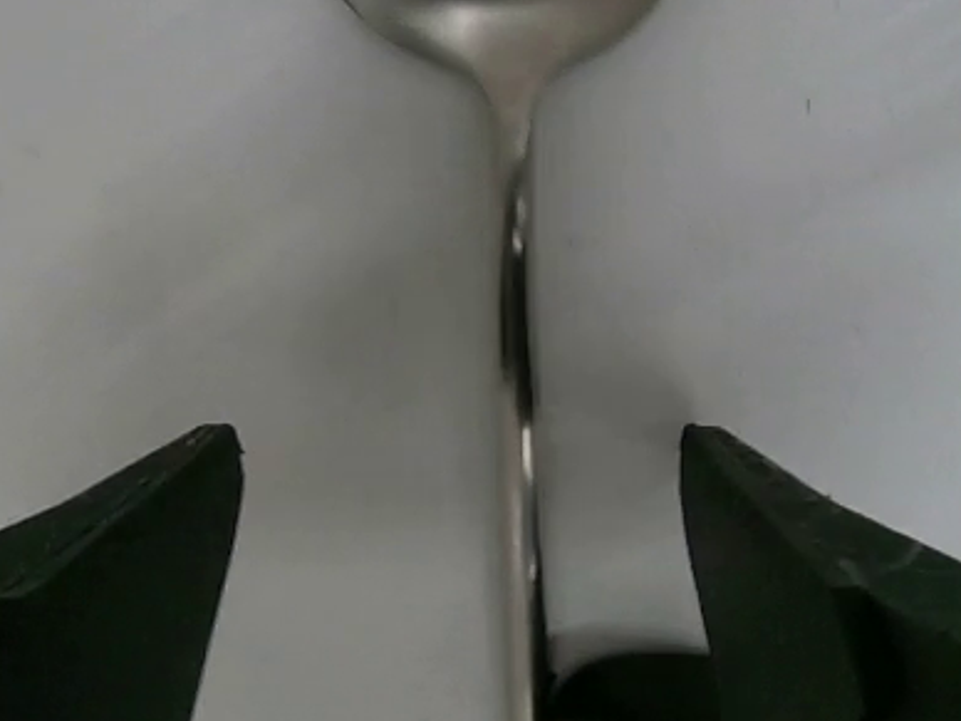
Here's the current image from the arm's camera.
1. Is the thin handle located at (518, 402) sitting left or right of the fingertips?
right
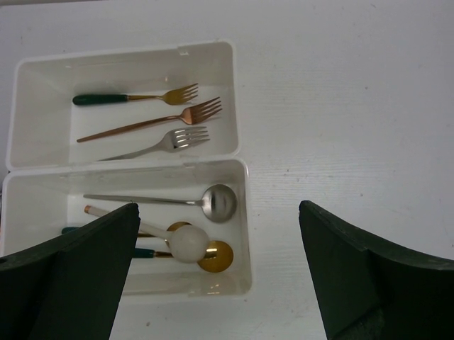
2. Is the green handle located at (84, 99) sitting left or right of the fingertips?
left
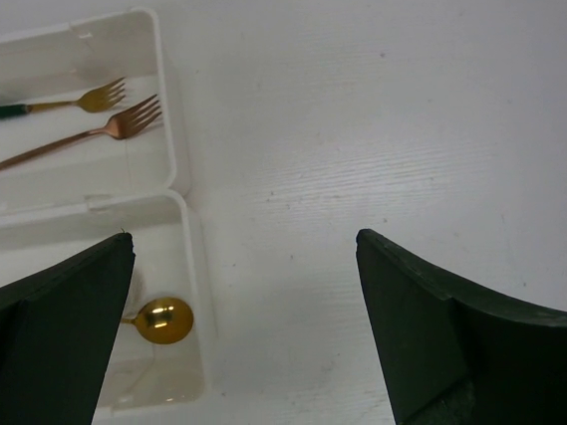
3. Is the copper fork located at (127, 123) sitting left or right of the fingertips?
left
